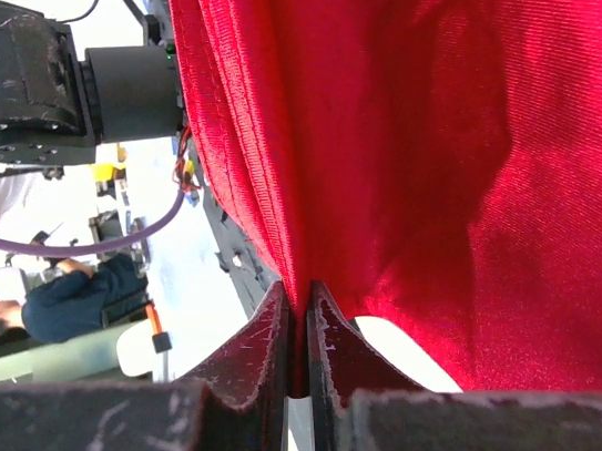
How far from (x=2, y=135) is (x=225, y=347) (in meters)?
0.245

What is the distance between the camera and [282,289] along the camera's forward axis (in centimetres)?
13.1

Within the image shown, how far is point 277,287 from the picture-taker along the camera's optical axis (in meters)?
0.135

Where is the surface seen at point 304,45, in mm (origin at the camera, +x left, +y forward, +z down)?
(-1, 135, -51)

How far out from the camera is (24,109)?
263mm

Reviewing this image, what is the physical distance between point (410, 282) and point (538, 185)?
0.057 m

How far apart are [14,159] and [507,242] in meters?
0.278

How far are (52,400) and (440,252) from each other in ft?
0.432

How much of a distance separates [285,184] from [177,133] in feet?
0.750

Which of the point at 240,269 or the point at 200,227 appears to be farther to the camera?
the point at 200,227

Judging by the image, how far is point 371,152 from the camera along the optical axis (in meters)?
0.152

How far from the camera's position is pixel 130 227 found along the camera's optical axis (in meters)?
0.855

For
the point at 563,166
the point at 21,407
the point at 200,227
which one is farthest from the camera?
the point at 200,227

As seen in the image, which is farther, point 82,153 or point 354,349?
point 82,153

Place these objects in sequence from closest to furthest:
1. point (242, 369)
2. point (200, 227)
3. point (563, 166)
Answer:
point (242, 369) → point (563, 166) → point (200, 227)

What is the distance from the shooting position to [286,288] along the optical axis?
130mm

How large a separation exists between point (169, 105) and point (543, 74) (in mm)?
264

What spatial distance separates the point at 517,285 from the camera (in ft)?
0.420

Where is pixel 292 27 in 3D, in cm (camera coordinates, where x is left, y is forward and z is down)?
(0.2, 13.3, -5.5)

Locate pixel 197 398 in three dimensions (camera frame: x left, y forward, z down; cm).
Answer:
(0.7, 3.3, 1.2)

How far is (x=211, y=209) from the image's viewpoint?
34.8 cm

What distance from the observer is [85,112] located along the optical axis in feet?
0.986

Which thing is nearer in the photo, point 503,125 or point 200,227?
point 503,125
